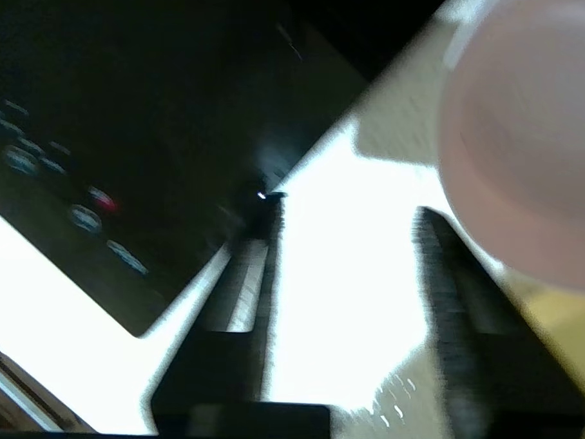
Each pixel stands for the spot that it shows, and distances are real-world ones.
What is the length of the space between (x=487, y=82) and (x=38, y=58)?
215 millimetres

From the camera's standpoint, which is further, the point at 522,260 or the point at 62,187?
the point at 62,187

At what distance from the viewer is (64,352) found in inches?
11.40

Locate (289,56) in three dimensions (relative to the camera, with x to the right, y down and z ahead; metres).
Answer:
(-0.001, -0.071, 0.185)

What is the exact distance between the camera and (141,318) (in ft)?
0.837

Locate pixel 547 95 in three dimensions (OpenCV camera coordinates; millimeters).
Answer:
(103, -50, 166)

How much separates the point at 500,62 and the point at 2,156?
26.1 cm

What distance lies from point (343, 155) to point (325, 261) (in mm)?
56

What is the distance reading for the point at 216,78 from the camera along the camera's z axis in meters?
0.197

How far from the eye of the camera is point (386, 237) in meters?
0.203

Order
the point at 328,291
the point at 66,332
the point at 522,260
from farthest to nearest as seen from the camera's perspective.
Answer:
the point at 66,332
the point at 328,291
the point at 522,260

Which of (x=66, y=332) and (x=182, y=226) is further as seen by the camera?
(x=66, y=332)

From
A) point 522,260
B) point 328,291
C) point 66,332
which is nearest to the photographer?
point 522,260

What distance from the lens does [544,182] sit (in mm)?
177

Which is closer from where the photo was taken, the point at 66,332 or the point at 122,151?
the point at 122,151

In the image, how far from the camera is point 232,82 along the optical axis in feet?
0.641

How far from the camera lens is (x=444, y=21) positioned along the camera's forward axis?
16.7cm

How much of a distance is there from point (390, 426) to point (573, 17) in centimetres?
21.8

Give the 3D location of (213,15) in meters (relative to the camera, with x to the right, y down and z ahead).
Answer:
(-0.035, -0.090, 0.188)

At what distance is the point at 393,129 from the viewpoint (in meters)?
0.186

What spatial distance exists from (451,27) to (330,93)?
0.055 meters

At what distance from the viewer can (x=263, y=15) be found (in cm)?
18.2

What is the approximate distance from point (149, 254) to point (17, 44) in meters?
0.124
